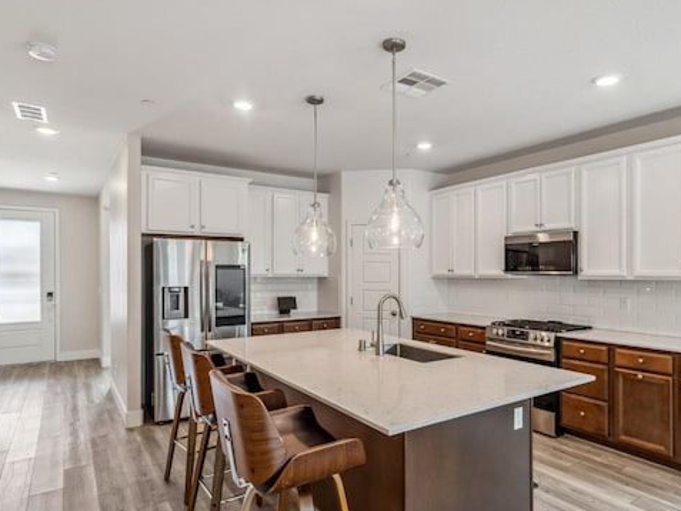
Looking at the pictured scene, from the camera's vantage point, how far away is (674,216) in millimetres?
3344

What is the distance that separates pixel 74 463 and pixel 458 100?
3.95 m

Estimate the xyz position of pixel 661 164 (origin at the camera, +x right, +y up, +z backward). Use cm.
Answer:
(250, 71, -343)

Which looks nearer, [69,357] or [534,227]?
[534,227]

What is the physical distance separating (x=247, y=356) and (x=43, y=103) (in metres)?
2.45

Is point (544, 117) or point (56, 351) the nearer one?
point (544, 117)

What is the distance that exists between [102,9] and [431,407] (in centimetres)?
237

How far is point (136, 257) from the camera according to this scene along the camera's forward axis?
4456 mm

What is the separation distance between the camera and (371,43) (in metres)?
2.57

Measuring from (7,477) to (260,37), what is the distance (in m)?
3.45

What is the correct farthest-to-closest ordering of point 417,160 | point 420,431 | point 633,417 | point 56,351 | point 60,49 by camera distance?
point 56,351 > point 417,160 > point 633,417 > point 60,49 > point 420,431

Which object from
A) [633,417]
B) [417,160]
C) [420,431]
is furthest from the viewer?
[417,160]

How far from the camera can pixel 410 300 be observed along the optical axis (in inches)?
220

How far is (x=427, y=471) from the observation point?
82.1 inches

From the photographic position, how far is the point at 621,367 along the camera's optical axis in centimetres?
336

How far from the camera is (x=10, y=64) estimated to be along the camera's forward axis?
3.00 meters

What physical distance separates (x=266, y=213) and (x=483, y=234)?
2591 mm

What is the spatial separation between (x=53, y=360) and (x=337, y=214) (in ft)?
17.1

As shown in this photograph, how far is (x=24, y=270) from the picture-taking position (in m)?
7.42

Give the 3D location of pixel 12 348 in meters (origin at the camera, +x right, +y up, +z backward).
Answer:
(-4.85, -1.40, -7.35)

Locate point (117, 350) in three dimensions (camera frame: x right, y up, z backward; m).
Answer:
(-2.30, -0.99, -5.05)

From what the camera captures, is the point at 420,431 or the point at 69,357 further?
the point at 69,357

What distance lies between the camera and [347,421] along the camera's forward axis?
2.46m
